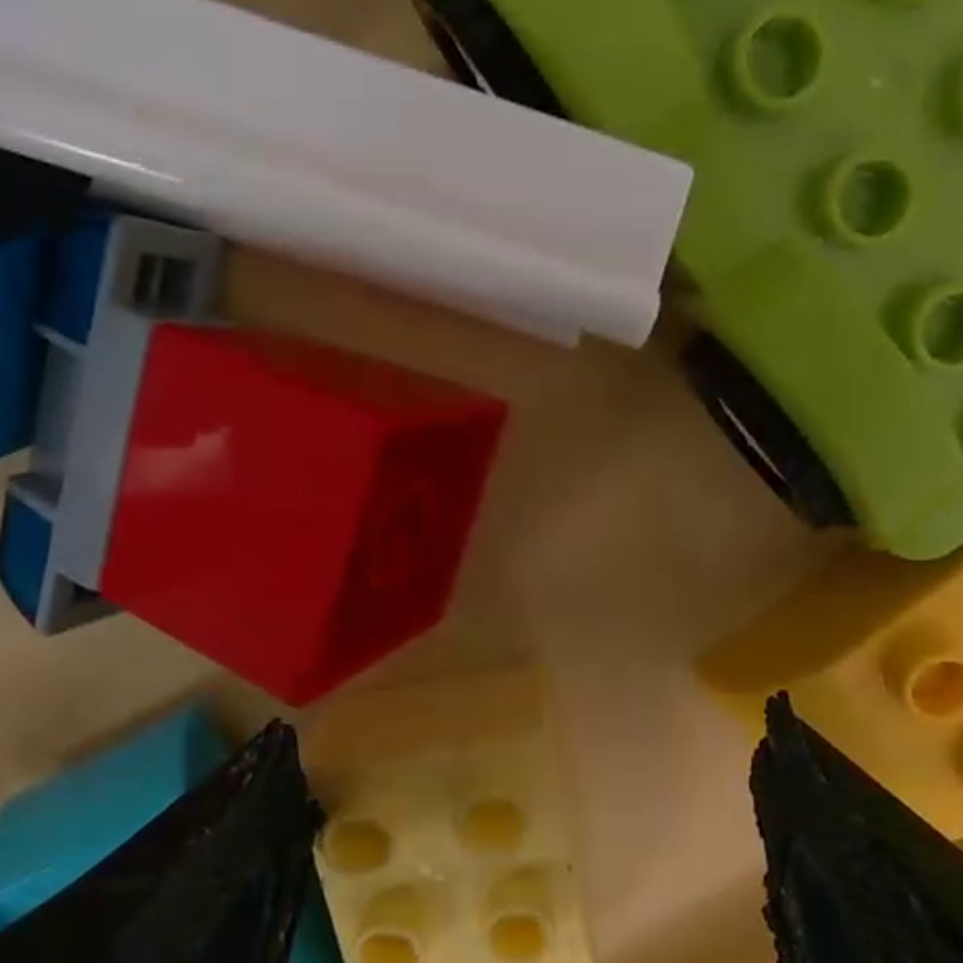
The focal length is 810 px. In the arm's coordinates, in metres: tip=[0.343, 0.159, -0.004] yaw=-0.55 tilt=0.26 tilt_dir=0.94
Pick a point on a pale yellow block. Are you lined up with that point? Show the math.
Pale yellow block: pixel (436, 851)
Going straight down, the gripper lands at: (519, 754)
Error right in the picture ≈ -0.010 m
Error up in the picture ≈ -0.012 m
Picture right, in the arm's axes = (cos(yaw), sin(yaw)) = (cos(-0.55), sin(-0.55)) = (0.853, -0.523)
Picture up, in the arm's axes = (-sin(yaw), cos(yaw)) = (0.523, 0.853)
Move = error right × picture right + error up × picture up = -0.010 × (0.853, -0.523) + (-0.012) × (0.523, 0.853) = (-0.015, -0.005) m
Goal = tip + move = (0.343, 0.159) + (-0.015, -0.005) = (0.328, 0.154) m
Distance to move = √((-0.015)² + (-0.005)²) = 0.016 m
Lined up (within 0.02 m)? 0.016 < 0.02, so yes
